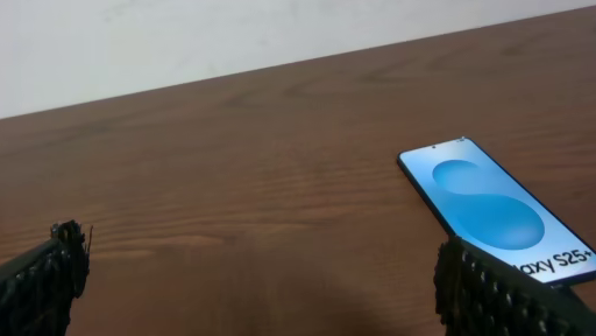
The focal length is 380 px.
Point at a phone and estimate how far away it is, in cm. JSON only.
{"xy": [488, 211], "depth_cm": 28.9}
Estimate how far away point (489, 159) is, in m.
0.333
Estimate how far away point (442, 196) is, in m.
0.310
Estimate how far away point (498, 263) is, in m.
0.077
